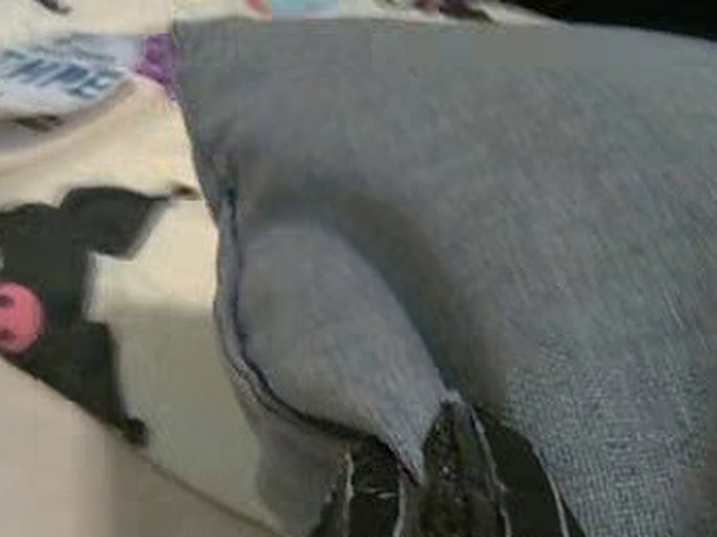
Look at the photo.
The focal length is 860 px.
**Question:** Range to point (423, 425)? (in centimeters) Format: JSON
**Answer:** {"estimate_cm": 9.7}

**Question:** Camera-wise, point (632, 519) or point (337, 105), which is closer? Format: JSON
**Answer:** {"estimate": "point (632, 519)"}

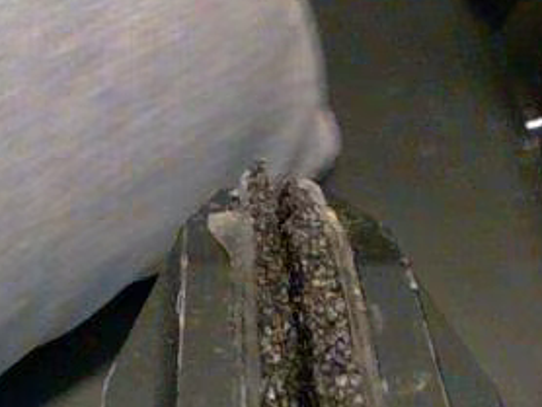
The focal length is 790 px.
**Question:** Range to point (355, 252)? (in centimeters) Format: JSON
**Answer:** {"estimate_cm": 8.7}

**Question:** Camera-wise, point (69, 113) or point (416, 324), which is closer? Format: JSON
**Answer:** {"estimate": "point (416, 324)"}

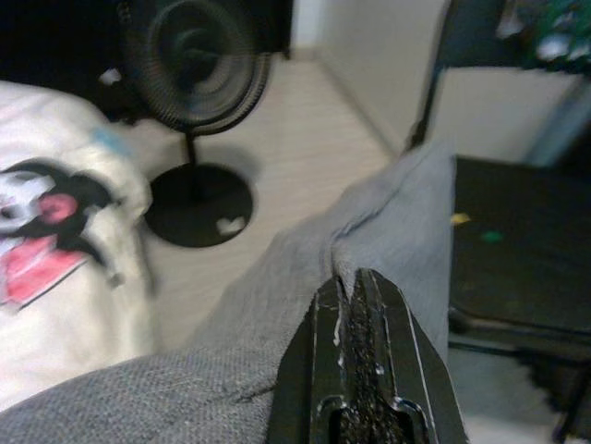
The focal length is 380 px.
**Question:** Range to point (413, 168)? (in centimeters) Format: JSON
**Answer:** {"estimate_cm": 20.0}

**Question:** Camera-wise, point (529, 319) or point (211, 401), which is closer? Format: JSON
**Answer:** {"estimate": "point (211, 401)"}

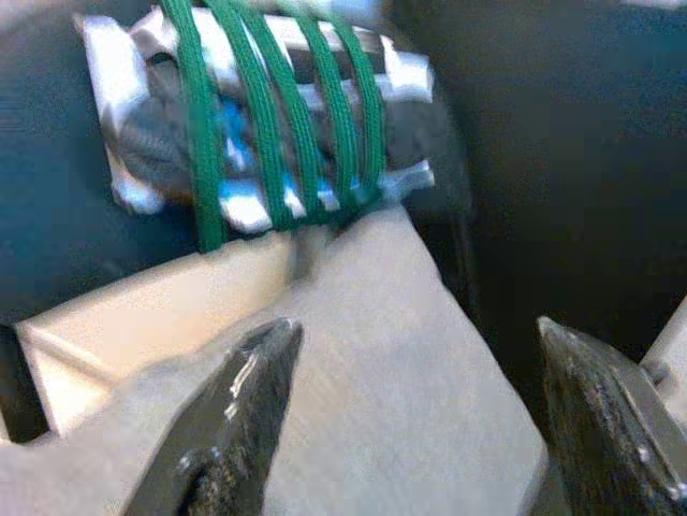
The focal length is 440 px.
**Question:** Range to point (349, 285)? (in centimeters) Format: JSON
**Answer:** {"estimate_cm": 29.8}

**Question:** Camera-wise, point (379, 37) or point (261, 409), which is closer? Format: JSON
**Answer:** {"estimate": "point (261, 409)"}

